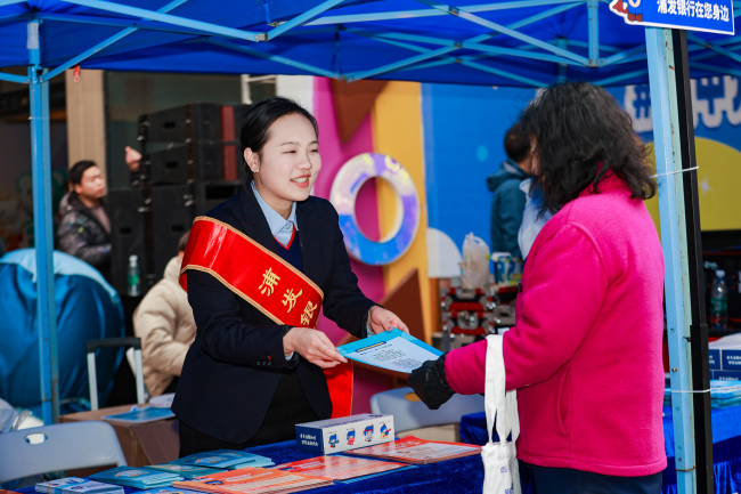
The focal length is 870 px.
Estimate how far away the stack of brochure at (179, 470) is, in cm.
211.9
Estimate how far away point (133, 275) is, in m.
6.062
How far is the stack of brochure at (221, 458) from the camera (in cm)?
218.2
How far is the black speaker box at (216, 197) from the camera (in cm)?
604.3
